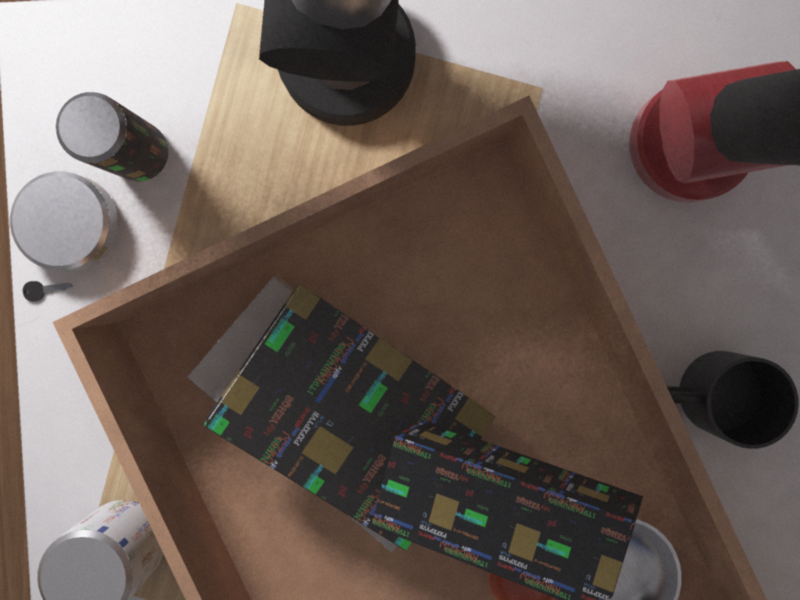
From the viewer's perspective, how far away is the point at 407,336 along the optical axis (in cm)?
82.2

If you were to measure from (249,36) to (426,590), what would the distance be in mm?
515

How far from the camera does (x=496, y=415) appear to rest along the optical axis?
0.823 meters

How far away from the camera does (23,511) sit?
5.177 ft

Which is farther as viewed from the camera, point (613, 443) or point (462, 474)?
point (613, 443)

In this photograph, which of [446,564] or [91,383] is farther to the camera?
[446,564]

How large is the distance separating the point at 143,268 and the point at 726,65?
1.795 feet

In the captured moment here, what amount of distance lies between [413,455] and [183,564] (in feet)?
0.649

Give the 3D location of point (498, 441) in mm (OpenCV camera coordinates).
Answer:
(87, 126, 824)

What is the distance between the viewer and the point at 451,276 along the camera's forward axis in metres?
0.821

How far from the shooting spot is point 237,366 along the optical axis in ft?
2.585

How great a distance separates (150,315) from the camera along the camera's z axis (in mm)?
822

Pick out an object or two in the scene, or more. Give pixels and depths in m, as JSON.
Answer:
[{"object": "mug", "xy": [738, 398], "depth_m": 0.822}, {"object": "key", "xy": [41, 290], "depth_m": 0.821}]

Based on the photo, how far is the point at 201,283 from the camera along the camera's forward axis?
821mm

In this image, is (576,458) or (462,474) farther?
(576,458)

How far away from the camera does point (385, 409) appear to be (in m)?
0.751

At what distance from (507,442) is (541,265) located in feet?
0.525

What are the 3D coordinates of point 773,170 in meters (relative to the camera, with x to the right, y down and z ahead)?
(0.331, -0.115, 0.823)
